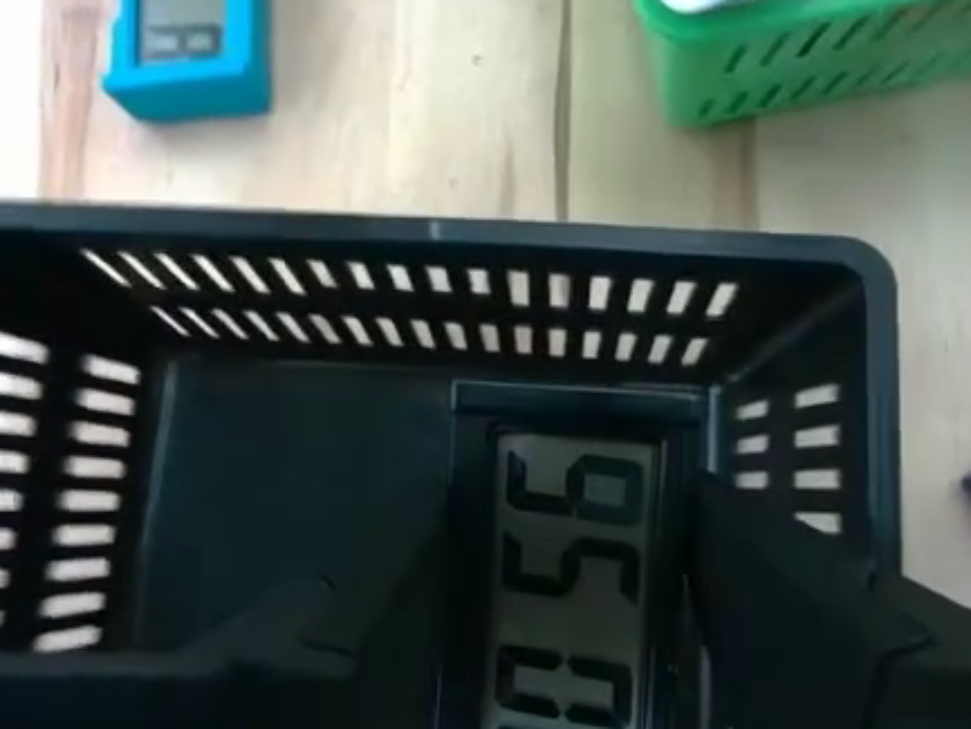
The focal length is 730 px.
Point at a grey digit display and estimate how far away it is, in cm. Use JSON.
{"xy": [193, 21], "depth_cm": 16.7}
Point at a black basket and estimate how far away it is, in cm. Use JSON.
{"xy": [214, 391], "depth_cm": 16.1}
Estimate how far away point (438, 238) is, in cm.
11.1
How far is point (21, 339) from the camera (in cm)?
13.0
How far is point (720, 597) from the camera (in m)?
0.088
